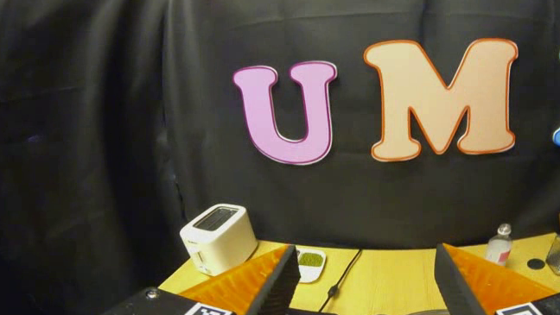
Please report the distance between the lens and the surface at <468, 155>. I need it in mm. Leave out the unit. 527
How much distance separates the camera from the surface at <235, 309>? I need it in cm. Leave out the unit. 9.6
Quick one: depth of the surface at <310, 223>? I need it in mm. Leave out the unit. 781
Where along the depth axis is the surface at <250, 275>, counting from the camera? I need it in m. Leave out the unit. 0.128
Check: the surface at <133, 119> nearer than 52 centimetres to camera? nope
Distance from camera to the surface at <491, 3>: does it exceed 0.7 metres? nope
